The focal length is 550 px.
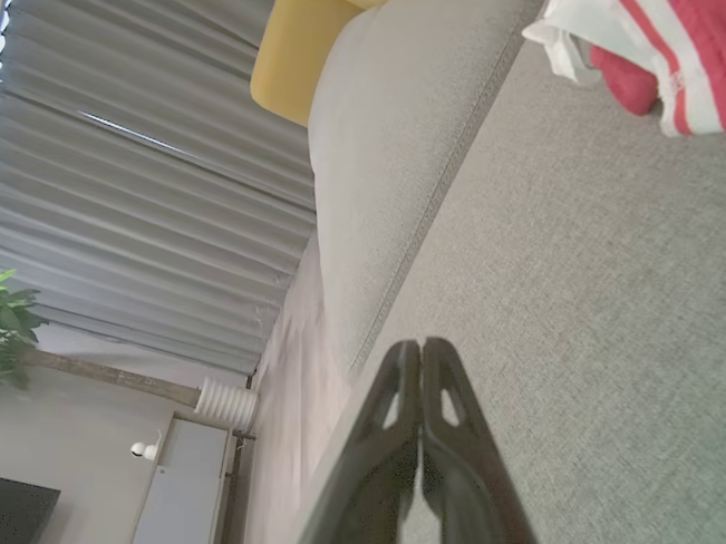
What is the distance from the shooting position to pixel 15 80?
336.8 centimetres

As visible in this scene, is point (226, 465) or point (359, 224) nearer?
point (359, 224)

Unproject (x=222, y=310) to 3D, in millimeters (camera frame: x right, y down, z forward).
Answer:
(-995, 281, 4040)

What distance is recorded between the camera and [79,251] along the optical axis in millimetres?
3780

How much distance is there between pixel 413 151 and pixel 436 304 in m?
0.332

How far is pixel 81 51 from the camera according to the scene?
3346mm

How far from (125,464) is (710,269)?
337.6 centimetres

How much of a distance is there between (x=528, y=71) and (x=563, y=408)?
9.34 inches

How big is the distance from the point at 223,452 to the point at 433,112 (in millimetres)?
2775

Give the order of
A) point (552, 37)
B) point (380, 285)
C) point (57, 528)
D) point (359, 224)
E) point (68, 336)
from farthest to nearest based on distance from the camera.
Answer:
point (68, 336), point (57, 528), point (359, 224), point (380, 285), point (552, 37)

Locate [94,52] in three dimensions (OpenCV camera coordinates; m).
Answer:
(-1.519, -1.242, 3.354)

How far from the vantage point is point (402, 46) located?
34.47 inches

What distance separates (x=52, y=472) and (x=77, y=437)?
0.270 m

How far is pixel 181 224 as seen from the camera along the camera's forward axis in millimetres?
3781

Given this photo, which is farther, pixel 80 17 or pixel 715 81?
pixel 80 17

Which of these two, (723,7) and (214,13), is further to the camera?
(214,13)

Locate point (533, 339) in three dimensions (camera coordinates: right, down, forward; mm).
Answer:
(69, 27, 216)

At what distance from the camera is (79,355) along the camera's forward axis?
3.786 meters

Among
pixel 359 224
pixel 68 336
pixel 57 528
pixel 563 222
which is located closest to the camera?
pixel 563 222

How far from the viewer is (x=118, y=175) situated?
3622 millimetres

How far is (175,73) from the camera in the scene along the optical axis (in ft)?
11.303

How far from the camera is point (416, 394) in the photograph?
0.280ft

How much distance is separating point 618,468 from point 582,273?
7.5 centimetres
